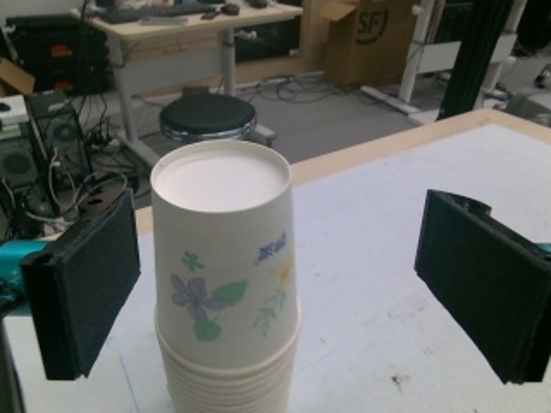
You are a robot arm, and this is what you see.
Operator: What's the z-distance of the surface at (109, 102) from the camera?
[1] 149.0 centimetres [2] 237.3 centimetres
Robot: [2]
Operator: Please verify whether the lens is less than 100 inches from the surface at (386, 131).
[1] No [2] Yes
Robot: [2]
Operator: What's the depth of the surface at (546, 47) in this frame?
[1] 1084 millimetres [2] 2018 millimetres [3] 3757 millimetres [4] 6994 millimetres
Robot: [3]
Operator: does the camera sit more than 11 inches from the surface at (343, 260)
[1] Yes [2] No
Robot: [1]
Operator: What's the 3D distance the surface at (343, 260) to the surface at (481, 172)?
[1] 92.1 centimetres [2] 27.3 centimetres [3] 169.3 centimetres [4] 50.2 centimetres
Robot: [2]
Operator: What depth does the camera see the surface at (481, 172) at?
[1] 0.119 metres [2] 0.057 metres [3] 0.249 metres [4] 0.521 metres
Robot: [4]
